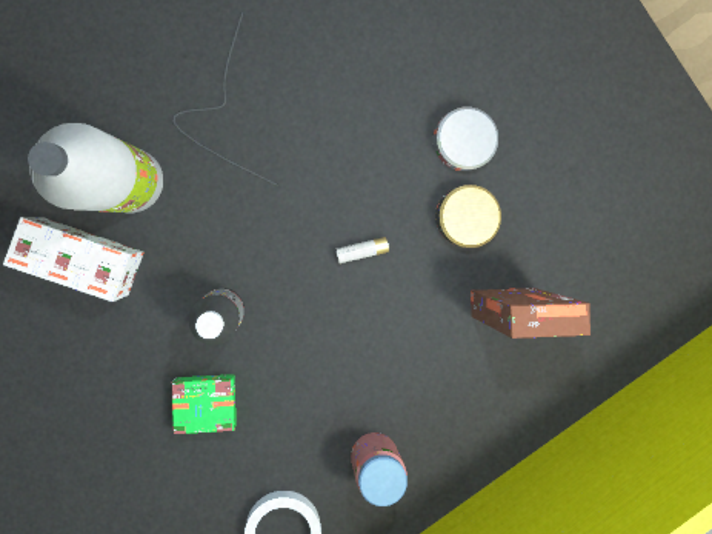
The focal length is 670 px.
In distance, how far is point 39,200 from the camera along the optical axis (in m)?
0.885

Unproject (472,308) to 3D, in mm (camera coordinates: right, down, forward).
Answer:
(162, 55, 937)

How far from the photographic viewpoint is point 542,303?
2.560 ft

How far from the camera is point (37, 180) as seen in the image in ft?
2.095

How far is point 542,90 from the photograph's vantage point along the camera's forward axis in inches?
36.85

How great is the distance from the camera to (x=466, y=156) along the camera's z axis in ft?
2.943

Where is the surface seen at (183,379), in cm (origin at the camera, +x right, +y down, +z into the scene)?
(-22.9, 14.8, 90.4)

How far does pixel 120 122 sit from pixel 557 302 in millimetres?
610

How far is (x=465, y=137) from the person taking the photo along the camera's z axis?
89.5 cm

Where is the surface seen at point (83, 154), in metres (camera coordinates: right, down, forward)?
(-0.259, -0.107, 0.625)

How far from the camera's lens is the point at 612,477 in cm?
81.2

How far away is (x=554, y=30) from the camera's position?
0.932m

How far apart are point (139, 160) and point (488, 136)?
45.5 centimetres

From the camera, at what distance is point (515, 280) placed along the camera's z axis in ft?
3.118
